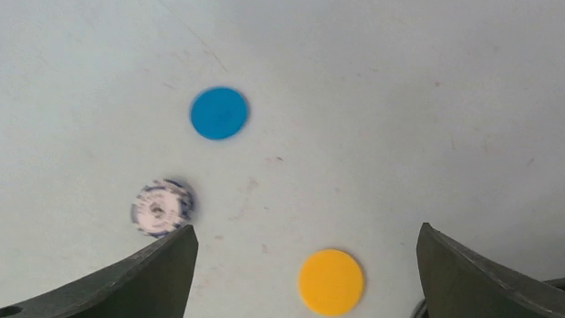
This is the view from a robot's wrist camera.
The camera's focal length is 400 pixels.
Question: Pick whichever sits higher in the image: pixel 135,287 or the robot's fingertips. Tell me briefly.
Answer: In the image, the robot's fingertips appear higher than pixel 135,287.

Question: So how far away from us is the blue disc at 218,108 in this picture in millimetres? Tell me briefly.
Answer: 346 mm, roughly.

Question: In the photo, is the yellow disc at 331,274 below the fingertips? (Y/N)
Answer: Y.

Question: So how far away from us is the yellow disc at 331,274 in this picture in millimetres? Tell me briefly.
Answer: 302 mm, roughly.

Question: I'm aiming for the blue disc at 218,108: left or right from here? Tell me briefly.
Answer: From what I can see, left.

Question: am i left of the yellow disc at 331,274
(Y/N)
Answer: Y

